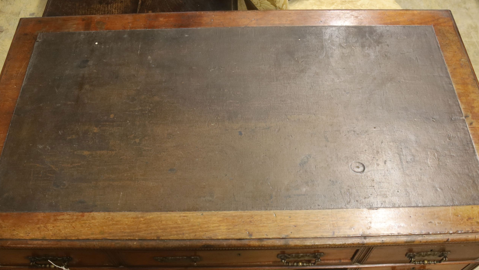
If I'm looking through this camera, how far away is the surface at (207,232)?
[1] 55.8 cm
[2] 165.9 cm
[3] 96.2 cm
[3]
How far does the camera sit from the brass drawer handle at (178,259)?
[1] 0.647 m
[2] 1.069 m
[2]
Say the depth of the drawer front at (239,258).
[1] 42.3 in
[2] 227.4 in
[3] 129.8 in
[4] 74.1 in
[1]
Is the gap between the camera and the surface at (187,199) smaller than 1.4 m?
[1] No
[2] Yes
[2]
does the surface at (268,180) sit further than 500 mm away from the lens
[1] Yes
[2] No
[1]
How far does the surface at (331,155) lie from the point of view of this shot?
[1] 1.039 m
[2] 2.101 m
[1]
